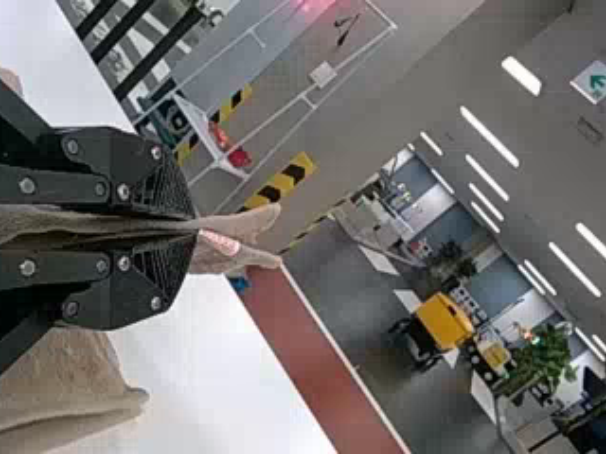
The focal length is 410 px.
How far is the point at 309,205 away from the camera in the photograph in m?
2.770

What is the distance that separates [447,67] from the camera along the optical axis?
92.02 inches

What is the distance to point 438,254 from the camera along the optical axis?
38.676 feet

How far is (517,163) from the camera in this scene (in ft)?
19.258

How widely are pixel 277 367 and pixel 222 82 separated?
2436mm

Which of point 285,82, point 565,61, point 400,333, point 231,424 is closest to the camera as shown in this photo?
point 231,424

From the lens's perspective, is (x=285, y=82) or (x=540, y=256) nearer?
(x=285, y=82)

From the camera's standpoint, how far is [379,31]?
2243mm

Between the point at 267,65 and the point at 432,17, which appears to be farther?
the point at 267,65

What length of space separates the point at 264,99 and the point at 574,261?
704.9 cm

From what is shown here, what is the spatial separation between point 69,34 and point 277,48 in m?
1.963

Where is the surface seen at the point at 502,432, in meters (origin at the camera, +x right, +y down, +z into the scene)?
(2.792, 2.877, 5.525)

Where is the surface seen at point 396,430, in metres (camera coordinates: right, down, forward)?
(0.672, 1.457, 2.891)

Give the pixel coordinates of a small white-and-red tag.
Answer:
(218, 243)

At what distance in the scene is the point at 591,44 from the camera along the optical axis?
265.0cm

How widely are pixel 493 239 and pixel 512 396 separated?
5.228 meters

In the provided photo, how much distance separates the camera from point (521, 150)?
5.344 metres

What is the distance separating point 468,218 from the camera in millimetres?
11670
